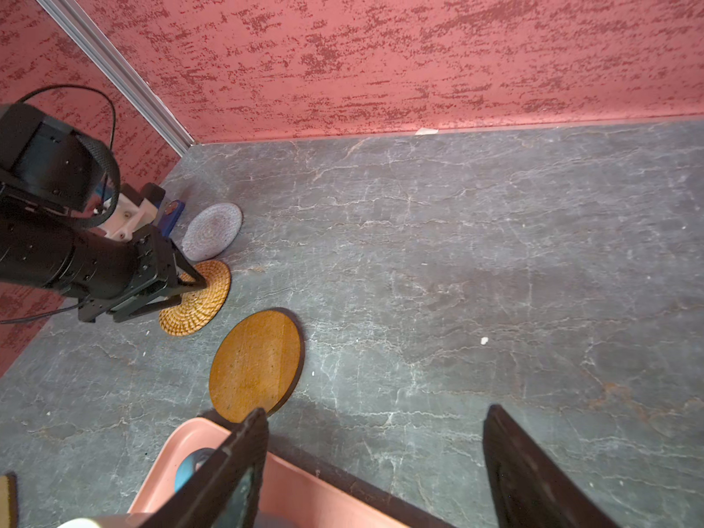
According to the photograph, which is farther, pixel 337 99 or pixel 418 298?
pixel 337 99

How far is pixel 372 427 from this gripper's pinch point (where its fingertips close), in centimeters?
19.1

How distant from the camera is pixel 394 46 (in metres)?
0.38

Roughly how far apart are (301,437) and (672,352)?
1.026 ft

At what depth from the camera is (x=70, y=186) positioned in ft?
0.85

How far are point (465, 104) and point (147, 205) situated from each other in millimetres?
443

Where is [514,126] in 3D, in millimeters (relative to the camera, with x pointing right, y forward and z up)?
(222, 384, 176)

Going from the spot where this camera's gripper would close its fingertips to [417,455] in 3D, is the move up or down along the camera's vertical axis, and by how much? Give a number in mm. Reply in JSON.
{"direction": "down", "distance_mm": 98}

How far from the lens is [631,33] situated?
11.20 inches

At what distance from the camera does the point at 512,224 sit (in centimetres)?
31.3

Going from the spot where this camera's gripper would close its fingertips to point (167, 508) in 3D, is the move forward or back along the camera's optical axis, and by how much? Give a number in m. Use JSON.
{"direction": "back", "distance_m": 0.032}

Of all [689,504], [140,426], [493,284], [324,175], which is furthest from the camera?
[324,175]

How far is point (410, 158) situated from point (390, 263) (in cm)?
16.9

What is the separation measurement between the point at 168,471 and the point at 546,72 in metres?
0.58

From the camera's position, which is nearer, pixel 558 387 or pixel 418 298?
pixel 558 387

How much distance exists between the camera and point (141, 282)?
0.32 metres

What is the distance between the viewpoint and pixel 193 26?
1.551 feet

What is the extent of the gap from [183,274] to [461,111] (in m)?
0.44

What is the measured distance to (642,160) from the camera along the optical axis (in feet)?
0.97

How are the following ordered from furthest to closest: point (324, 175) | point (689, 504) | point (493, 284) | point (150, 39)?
point (150, 39), point (324, 175), point (493, 284), point (689, 504)

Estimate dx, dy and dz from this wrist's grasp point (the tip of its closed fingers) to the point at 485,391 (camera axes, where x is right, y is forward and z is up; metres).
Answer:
(0.108, 0.150, -0.053)

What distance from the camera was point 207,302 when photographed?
0.41 metres

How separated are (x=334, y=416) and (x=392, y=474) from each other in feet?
0.22

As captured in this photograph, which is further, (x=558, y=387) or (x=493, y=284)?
(x=493, y=284)

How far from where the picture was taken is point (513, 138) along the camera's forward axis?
37.4 cm

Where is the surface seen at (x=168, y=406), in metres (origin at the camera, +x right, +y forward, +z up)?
(-0.205, 0.352, -0.149)

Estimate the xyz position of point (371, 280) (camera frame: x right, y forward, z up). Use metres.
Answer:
(0.023, 0.340, -0.018)
